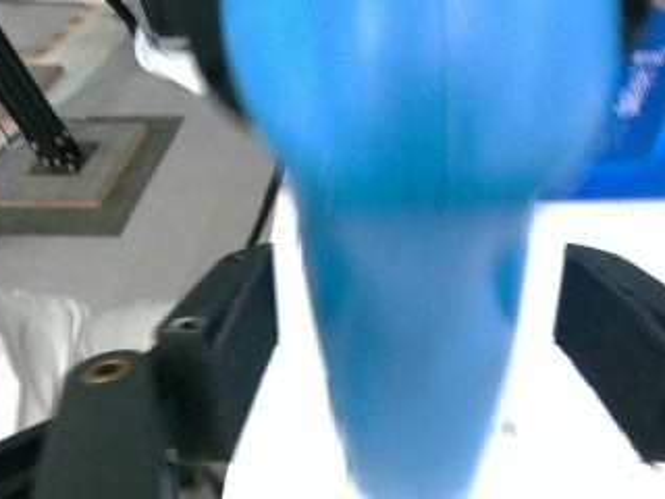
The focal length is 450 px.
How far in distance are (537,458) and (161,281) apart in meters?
1.126

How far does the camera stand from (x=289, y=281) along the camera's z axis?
0.347 meters

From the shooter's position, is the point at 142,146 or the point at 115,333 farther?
the point at 142,146

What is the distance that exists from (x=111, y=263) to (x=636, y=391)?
53.99 inches

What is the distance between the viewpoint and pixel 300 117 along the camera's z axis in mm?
73

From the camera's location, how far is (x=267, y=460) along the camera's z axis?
0.863 ft

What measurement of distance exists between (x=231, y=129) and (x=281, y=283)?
4.657 feet

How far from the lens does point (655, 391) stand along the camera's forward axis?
2.56 inches

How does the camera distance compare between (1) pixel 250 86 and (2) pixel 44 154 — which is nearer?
(1) pixel 250 86

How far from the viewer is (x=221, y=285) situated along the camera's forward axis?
0.089 meters

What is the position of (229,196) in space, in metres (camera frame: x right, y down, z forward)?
(-0.309, -0.162, 1.415)

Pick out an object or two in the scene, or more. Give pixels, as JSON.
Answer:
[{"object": "blurred blue bottle", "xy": [424, 208]}]

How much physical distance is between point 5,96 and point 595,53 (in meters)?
1.692

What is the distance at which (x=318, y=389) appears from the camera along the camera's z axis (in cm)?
28.8

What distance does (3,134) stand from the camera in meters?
1.710

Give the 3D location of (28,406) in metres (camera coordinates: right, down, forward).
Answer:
(-0.238, 0.124, 0.379)

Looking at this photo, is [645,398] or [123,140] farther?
[123,140]

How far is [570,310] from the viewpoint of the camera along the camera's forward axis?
0.303ft
